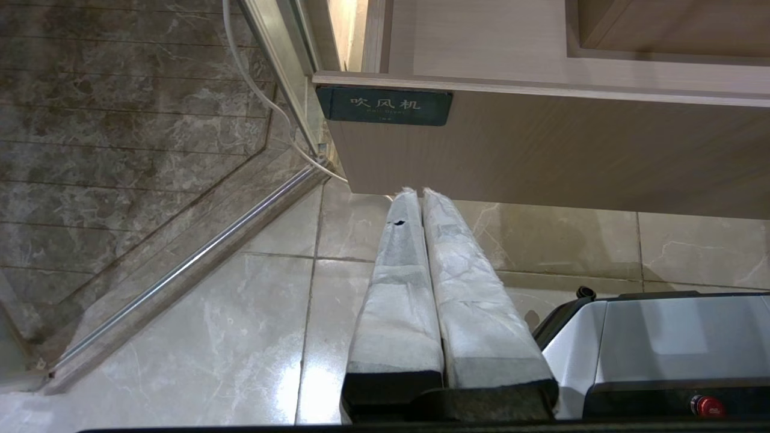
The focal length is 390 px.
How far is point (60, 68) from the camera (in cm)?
78.8
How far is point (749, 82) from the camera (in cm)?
47.7
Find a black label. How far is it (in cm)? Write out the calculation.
Pixel: (385, 106)
Edge pixels: (319, 102), (450, 109)
Size in the image = √((450 − 319)² + (109 − 102)²) = 131 px
Real size ≈ 9.5 cm
Distance from the camera = focal length × real size / size in the image = 390 × 9.5 / 131 = 28.3 cm
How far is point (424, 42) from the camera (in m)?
0.504
